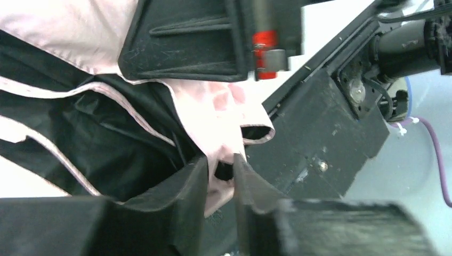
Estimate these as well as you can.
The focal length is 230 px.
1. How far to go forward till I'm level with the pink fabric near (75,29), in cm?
4.5 centimeters in the pointing direction.
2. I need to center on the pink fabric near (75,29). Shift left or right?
Left, no doubt.
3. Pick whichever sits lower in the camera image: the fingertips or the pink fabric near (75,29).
The fingertips are lower in the camera image.
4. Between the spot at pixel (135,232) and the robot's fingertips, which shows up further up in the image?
The robot's fingertips are further up in the image.
